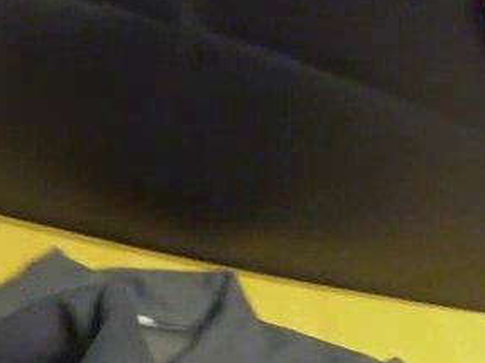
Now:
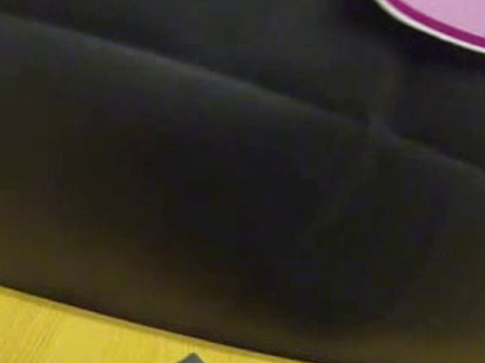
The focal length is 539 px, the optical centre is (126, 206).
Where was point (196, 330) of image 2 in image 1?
[81, 227]
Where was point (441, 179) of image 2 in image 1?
[274, 78]
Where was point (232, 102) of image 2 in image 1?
[46, 13]
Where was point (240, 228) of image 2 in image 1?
[81, 130]
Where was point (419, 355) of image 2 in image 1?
[302, 256]
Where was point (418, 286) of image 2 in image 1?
[274, 185]
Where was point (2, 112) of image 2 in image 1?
out of view
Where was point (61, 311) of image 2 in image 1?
out of view
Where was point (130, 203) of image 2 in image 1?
out of view
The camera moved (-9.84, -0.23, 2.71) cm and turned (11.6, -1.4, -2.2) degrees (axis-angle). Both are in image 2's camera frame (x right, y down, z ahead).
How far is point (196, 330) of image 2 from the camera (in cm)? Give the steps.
Match in image 1: (81, 227)
Lens distortion: too large to triangulate
Estimated depth ≈ 43.0 cm
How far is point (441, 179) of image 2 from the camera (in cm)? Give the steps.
Match in image 1: (274, 78)
Lens distortion: too large to triangulate
Estimated depth ≈ 30.4 cm
